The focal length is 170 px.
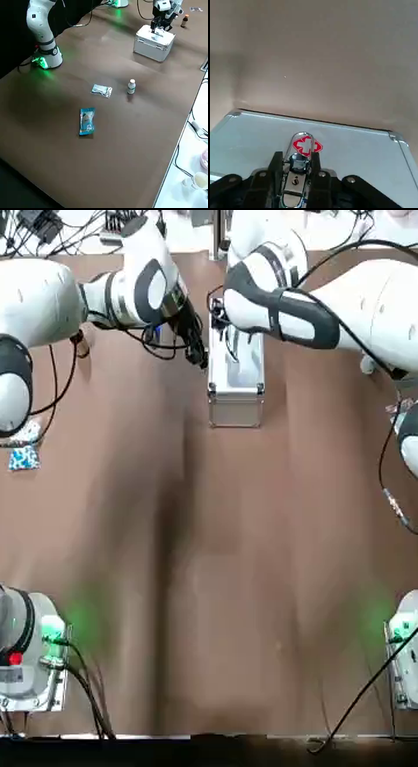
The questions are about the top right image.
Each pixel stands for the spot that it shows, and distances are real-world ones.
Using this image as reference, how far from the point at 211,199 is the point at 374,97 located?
0.620 feet

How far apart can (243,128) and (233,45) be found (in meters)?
0.102

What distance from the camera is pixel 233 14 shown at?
0.182m

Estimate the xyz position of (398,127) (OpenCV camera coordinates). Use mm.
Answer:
(113, 31, 228)

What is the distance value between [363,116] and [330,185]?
0.144 m

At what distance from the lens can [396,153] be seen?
190mm

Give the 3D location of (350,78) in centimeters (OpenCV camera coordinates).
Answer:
(4.3, -3.1, 20.2)

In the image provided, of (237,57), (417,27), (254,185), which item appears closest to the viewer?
(254,185)

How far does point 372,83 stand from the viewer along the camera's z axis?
0.663ft

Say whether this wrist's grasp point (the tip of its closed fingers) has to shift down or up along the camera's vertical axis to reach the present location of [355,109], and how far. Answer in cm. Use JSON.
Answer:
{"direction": "up", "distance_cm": 4.5}

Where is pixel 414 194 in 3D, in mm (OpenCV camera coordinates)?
(89, 80, 150)

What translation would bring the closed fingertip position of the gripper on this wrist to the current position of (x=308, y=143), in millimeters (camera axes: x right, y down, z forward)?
(8, -8, 36)

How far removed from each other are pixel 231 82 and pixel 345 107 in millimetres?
158

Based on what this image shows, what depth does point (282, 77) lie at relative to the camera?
0.213 meters

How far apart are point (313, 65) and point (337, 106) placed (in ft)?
0.209

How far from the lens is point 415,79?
193 mm

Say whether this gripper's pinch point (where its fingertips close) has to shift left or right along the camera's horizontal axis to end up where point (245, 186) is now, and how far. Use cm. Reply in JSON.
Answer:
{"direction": "left", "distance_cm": 2.7}

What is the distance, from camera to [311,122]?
228 mm

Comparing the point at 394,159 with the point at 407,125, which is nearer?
the point at 394,159

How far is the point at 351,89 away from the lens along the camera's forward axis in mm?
210

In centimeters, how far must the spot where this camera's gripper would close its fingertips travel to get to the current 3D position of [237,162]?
6.2

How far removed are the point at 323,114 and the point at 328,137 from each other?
3.9 cm

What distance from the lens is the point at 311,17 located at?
0.174 m

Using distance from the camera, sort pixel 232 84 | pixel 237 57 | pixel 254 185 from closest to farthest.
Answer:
pixel 254 185, pixel 237 57, pixel 232 84

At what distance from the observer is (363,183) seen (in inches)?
3.92

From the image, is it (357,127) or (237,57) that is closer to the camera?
(237,57)
